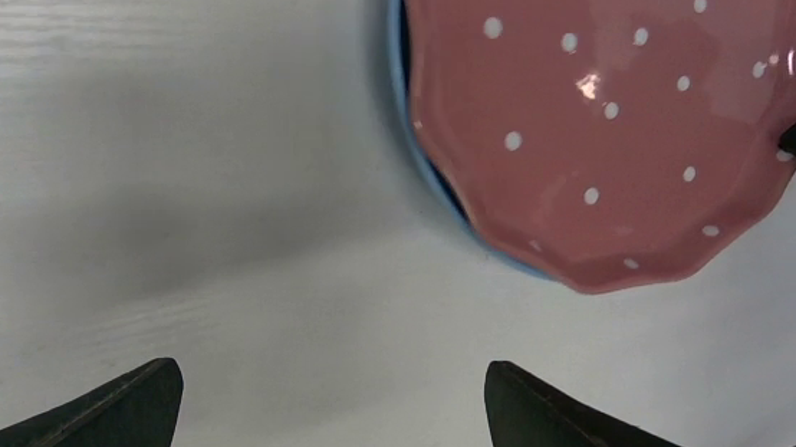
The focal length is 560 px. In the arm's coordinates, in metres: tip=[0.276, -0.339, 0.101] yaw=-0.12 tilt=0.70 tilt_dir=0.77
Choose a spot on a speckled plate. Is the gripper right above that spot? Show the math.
Speckled plate: pixel (607, 97)
Where the gripper would land: (244, 288)
Error right in the picture: about 0.138 m
Error up in the picture: about 0.069 m
Picture right, in the arm's axes = (cos(yaw), sin(yaw)) = (cos(-0.12), sin(-0.12)) = (0.993, -0.120)
Picture up, in the arm's axes = (-sin(yaw), cos(yaw)) = (0.120, 0.993)
Move = error right * picture right + error up * picture up = 0.138 * (0.993, -0.120) + 0.069 * (0.120, 0.993) = (0.145, 0.052) m
New position = tip + move = (0.276, -0.339) + (0.145, 0.052) = (0.421, -0.287) m
Length of the move = sqrt(0.145^2 + 0.052^2) = 0.154 m
Lined up (within 0.02 m)? 0.154 >= 0.02, so no
